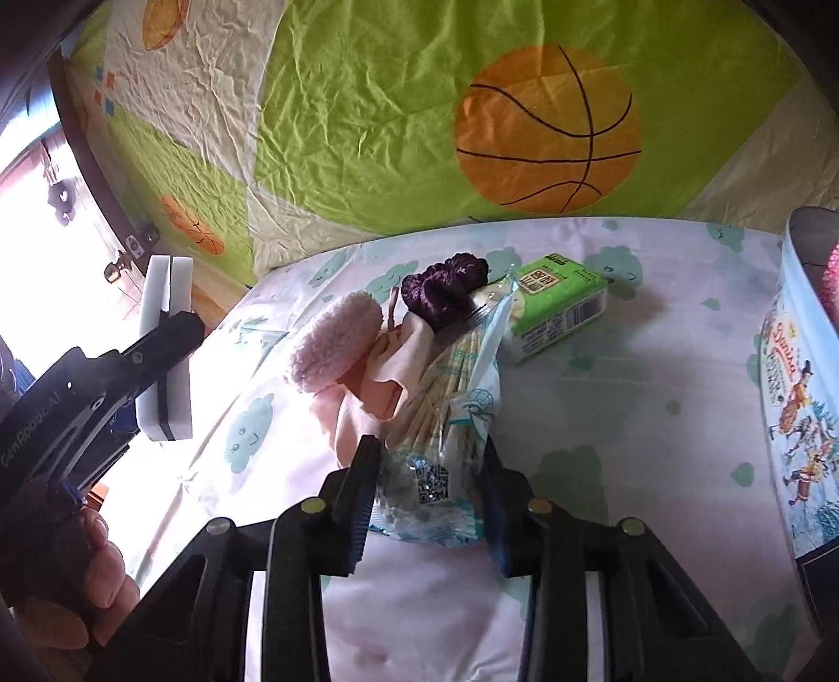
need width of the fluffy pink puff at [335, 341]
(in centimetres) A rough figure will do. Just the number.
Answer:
4
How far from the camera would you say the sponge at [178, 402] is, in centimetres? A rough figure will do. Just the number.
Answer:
11
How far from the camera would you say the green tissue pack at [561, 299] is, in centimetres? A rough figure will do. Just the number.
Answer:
15
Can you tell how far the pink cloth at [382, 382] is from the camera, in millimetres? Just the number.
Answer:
160
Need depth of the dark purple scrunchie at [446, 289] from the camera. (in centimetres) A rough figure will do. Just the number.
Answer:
18
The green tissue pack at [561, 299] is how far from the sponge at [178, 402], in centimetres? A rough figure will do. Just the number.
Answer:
19
